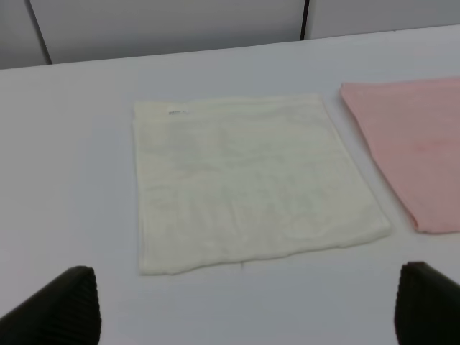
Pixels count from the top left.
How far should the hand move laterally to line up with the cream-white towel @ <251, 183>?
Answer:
About 1.9 centimetres to the right.
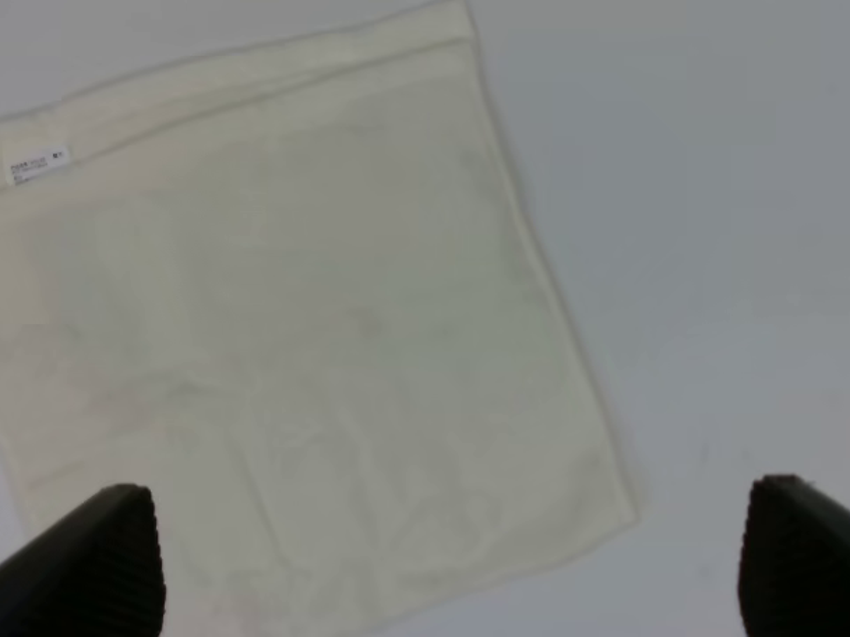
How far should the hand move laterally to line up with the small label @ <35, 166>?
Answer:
About 16.5 centimetres to the left.
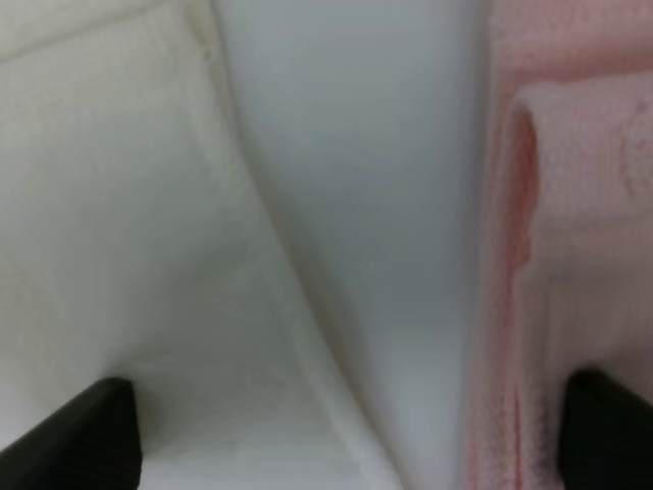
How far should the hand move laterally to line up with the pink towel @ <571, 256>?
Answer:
About 3.6 centimetres to the right.
